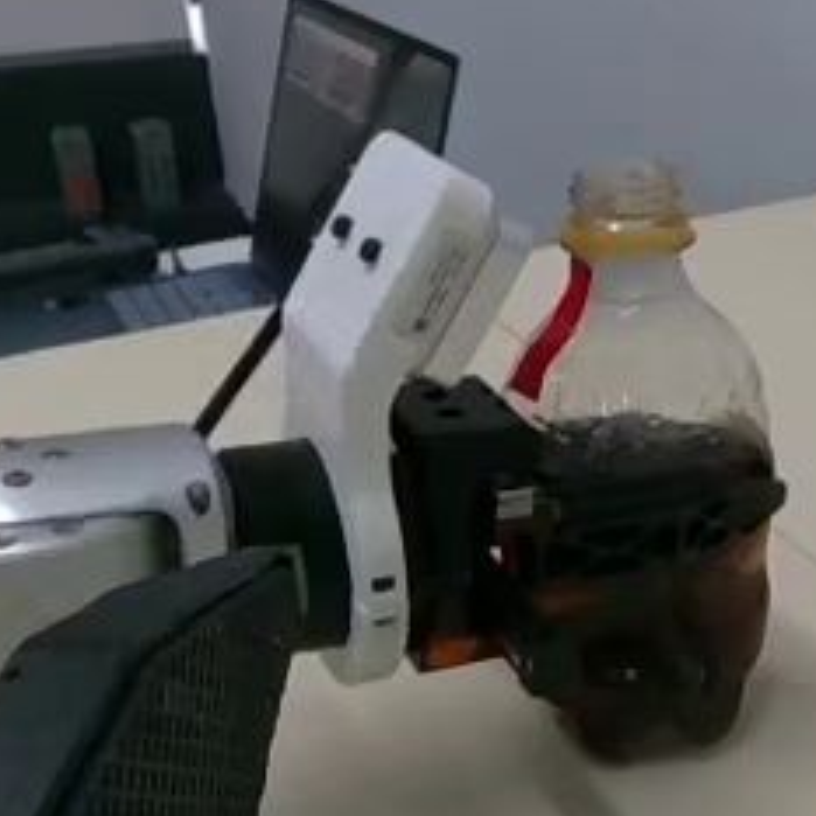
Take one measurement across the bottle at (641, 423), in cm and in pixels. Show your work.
Actual span ≈ 15.4 cm
Endpoints: (632, 162), (654, 754)
Span in the image = √((654 - 632)² + (754 - 162)²) = 592 px
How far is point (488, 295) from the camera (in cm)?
29.0
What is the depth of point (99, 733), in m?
0.068
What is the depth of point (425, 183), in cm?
27.2
